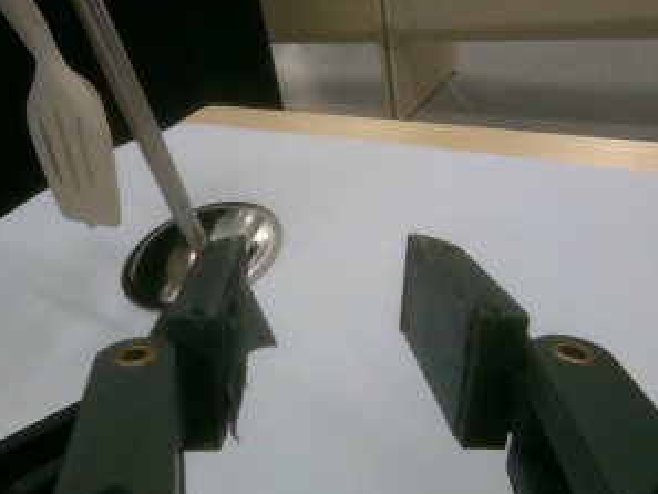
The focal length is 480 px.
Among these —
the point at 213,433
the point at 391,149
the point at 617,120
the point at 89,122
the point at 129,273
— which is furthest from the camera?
the point at 617,120

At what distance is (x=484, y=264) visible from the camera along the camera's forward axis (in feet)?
1.137

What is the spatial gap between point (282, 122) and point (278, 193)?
198mm

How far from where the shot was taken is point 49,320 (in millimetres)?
376

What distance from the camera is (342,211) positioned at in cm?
42.6

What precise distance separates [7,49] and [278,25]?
1.302 m

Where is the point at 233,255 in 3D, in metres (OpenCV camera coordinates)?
(-0.020, 0.002, 0.100)

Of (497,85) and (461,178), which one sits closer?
(461,178)

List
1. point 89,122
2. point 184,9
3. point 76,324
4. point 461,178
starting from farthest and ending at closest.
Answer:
1. point 184,9
2. point 461,178
3. point 76,324
4. point 89,122

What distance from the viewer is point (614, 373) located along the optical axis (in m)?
0.069

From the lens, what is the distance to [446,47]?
2100mm

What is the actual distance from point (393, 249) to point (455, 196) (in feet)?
0.271

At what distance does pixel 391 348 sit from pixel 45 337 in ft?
0.881

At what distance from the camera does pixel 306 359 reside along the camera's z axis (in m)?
0.307

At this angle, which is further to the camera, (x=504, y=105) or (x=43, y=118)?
(x=504, y=105)

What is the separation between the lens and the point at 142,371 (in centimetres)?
6.5

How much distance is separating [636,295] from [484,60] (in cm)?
221.5

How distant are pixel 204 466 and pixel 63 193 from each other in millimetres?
189

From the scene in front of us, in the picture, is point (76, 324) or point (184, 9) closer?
point (76, 324)

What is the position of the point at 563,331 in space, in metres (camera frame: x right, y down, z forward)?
(0.135, 0.049, 0.293)

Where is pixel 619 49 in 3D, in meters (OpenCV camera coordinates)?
(1.189, -0.814, 2.091)

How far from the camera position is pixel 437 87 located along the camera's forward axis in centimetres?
212.8

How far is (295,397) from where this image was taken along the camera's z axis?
0.936 ft
